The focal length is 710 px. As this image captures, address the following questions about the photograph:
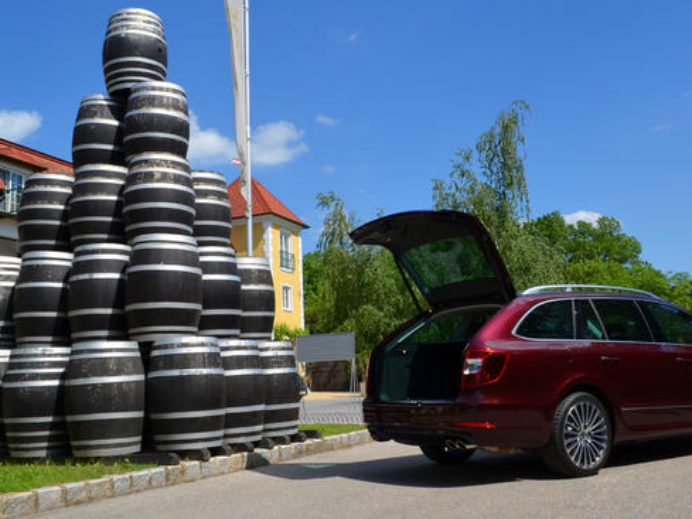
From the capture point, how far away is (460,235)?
6.35 meters

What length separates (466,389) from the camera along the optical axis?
18.0 feet

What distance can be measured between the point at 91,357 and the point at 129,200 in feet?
6.68

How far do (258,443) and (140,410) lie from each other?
1.60m

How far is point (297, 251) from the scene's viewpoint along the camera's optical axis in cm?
4091

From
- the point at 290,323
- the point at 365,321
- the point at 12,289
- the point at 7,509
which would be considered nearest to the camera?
the point at 7,509

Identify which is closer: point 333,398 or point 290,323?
point 333,398

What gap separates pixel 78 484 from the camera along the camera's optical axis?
233 inches

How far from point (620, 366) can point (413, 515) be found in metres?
2.52

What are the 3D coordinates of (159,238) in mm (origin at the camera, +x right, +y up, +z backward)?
(-2013, 229, -7702)

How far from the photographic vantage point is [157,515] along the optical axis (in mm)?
5258

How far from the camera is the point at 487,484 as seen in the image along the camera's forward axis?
570 centimetres

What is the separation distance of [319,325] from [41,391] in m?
21.3

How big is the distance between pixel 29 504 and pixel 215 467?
201cm

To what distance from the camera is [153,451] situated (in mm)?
7475

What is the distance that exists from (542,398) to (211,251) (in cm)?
437

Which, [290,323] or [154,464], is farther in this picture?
[290,323]

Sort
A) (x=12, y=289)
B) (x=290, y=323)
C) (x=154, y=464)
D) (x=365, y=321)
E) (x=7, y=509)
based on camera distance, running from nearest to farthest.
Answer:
(x=7, y=509) < (x=154, y=464) < (x=12, y=289) < (x=365, y=321) < (x=290, y=323)

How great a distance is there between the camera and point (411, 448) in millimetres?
8765

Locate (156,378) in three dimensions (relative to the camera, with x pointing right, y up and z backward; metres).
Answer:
(-1.91, -1.20, -7.21)

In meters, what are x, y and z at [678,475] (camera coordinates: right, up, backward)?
(2.68, -1.75, -5.60)

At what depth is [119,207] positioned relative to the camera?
854cm

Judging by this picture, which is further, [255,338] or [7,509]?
[255,338]
